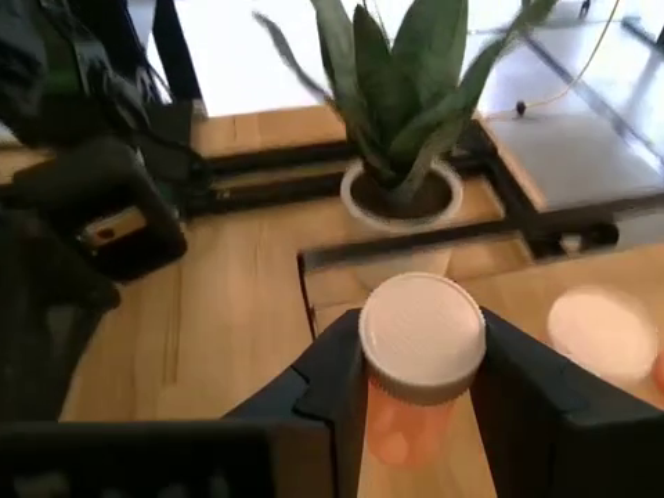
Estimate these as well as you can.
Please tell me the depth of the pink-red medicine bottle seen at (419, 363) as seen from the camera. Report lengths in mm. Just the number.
82
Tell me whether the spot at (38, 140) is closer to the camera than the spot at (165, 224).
No.
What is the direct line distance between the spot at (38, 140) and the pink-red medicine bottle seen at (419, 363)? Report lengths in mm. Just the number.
370
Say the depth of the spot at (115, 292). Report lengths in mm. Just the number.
183
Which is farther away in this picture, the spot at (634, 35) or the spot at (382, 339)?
spot at (634, 35)
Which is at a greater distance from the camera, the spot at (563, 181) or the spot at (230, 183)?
spot at (563, 181)
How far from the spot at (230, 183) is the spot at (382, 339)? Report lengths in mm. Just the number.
401
